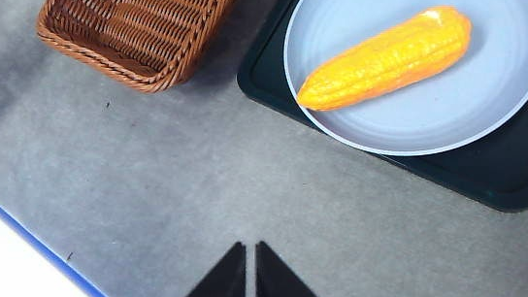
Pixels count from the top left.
- distance the plate near (512, 92) to the corn near (385, 60): 9.3 centimetres
- required jaw opening for the corn near (385, 60): 4.5 centimetres
- length of the corn near (385, 60): 13.5 centimetres
